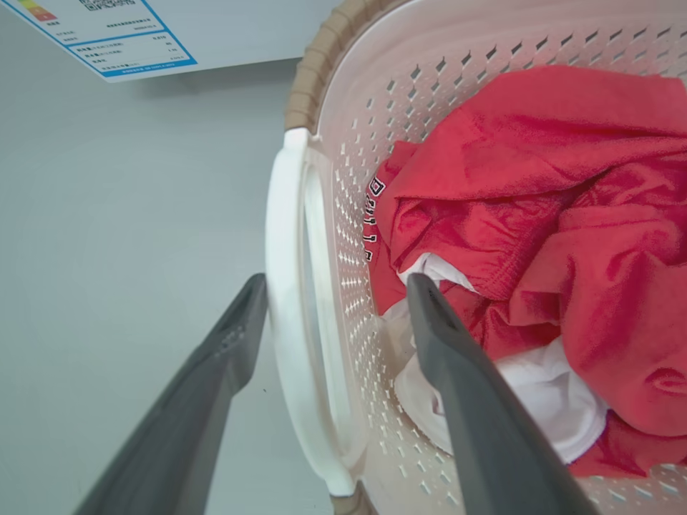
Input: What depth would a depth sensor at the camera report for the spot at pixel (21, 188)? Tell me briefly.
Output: 0.290 m.
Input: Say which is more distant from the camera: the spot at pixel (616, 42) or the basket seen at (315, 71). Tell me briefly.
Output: the spot at pixel (616, 42)
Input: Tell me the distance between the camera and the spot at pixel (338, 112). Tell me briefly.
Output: 0.144 m, roughly.
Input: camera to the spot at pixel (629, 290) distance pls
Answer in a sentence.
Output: Its depth is about 0.133 m.
